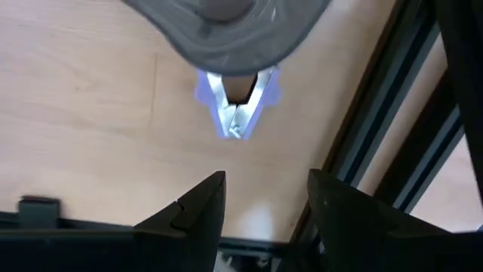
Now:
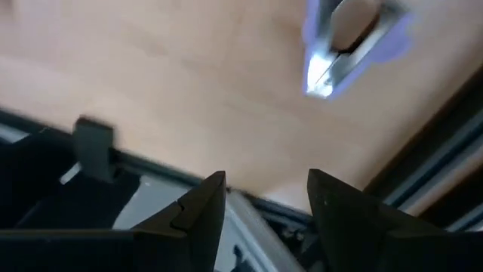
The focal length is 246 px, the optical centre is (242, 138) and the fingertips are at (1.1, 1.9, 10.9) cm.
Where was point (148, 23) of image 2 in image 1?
[73, 105]
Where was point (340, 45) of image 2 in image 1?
[238, 95]
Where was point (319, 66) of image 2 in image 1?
[225, 116]
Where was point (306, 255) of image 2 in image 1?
out of view
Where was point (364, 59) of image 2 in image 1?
[259, 105]
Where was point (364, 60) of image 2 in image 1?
[259, 106]
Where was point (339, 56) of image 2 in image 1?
[238, 106]
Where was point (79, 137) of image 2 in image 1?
[24, 212]
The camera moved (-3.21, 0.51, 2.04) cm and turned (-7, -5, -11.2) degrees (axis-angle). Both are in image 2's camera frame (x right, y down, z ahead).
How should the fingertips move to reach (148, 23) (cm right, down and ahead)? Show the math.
Same point in image 1: (73, 105)
Lens distortion: small
Without the rotation = (73, 105) rotated by (7, 5, 11.2) degrees = (110, 47)
Shift in x = 110 - 148 = -38 px
Pixels from centre = 110 - 242 = -132 px
Depth = (focal length * move right - pixels from centre * move ahead) / shift = (246 * (-3.21) - (-132) * 2.04) / (-38) = (-789.66 - (-269.28)) / (-38) = -520.38 / (-38) = 13.7 cm
Right of the camera = (x - centre x) * depth / focal length = (148 - 242) * 13.7 / 246 = -5.2 cm
Down from the camera = (y - centre y) * depth / focal length = (23 - 138) * 13.7 / 246 = -6.4 cm
From the fingertips = (right, down, depth) - fingertips = (-5.2, -6.4, 13.7) - (1.1, 1.9, 10.9) = (-6.3, -8.3, 2.8) cm
Would closing now pinch that exact spot? no
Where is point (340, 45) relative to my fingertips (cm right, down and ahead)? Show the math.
Same point in image 1: (238, 95)
Lens distortion: small
Without the rotation = (238, 95) rotated by (7, 5, 11.2) degrees = (271, 65)
Shift in x = 271 - 340 = -69 px
Pixels from centre = 271 - 242 = 29 px
Depth = (focal length * move right - pixels from centre * move ahead) / shift = (246 * (-3.21) - 29 * 2.04) / (-69) = (-789.66 - 59.16) / (-69) = -848.82 / (-69) = 12.3 cm
Right of the camera = (x - centre x) * depth / focal length = (340 - 242) * 12.3 / 246 = 4.9 cm
Down from the camera = (y - centre y) * depth / focal length = (45 - 138) * 12.3 / 246 = -4.7 cm
From the fingertips = (right, down, depth) - fingertips = (4.9, -4.7, 12.3) - (1.1, 1.9, 10.9) = (3.8, -6.6, 1.4) cm
Would closing now pinch that exact spot? no
